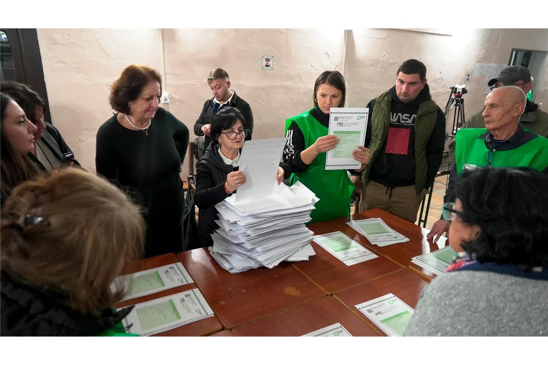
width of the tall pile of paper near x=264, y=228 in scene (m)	0.32
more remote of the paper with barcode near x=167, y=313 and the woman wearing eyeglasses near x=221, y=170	woman wearing eyeglasses
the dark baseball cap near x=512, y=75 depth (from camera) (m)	2.58
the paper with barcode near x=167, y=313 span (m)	0.29
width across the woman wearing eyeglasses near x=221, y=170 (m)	0.37
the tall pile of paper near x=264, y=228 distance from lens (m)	1.49
